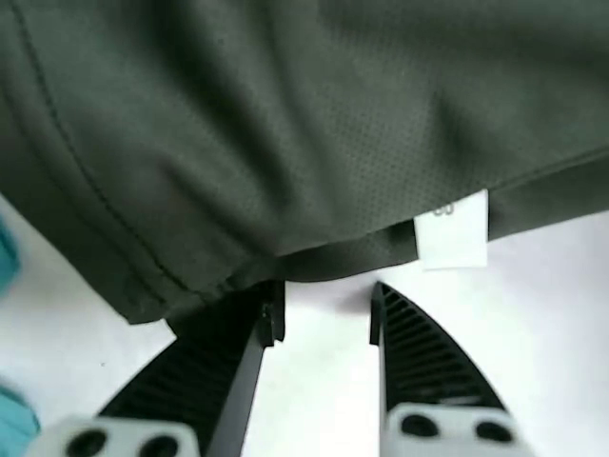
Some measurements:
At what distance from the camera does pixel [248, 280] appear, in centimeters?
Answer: ~11.7 centimeters
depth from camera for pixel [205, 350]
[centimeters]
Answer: ~9.4 centimeters
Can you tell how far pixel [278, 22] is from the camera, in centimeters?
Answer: ~8.3 centimeters
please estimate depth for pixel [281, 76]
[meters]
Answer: ~0.087 meters
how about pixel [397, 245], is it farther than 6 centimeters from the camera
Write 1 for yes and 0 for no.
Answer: 1
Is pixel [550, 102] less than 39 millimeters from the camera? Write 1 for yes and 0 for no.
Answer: 0
